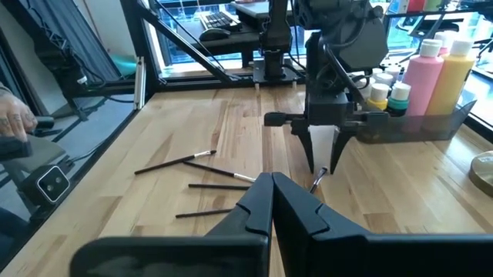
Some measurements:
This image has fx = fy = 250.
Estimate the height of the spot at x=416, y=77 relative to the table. approximately 11.3cm
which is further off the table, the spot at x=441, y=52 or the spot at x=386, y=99 the spot at x=441, y=52
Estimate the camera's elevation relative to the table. approximately 27.9cm
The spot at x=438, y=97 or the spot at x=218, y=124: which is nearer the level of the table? the spot at x=218, y=124
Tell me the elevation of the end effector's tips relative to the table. approximately 20.2cm
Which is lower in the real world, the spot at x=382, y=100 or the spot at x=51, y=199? the spot at x=51, y=199
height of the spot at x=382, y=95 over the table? approximately 9.1cm
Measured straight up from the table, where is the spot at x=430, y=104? approximately 6.4cm
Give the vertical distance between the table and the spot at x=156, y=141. approximately 0.0cm
